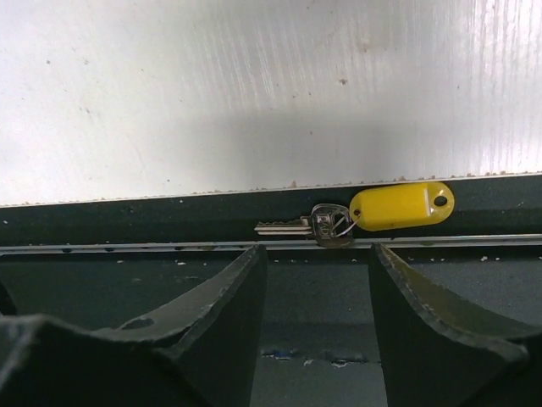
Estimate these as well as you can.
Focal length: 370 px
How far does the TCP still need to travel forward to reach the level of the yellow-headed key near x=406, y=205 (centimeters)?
roughly 1.6 cm
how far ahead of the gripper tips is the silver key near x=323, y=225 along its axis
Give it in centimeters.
roughly 1.9 cm
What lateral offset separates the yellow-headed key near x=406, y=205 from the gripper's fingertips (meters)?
0.037 m right
